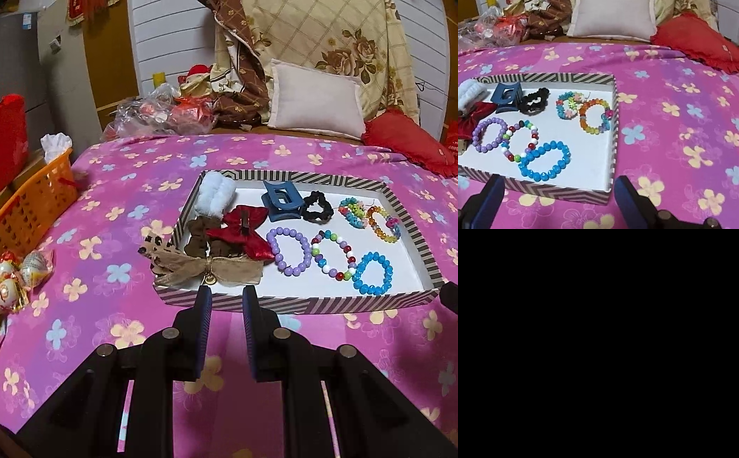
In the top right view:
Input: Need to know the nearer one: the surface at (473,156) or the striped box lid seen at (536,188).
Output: The striped box lid seen at (536,188)
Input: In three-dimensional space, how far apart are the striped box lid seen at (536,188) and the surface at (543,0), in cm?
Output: 91.7 cm
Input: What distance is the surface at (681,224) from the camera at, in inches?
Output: 2.7 in
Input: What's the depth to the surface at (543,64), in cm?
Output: 45.8 cm
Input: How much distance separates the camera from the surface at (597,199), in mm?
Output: 169 mm
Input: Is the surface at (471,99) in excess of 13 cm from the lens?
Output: Yes
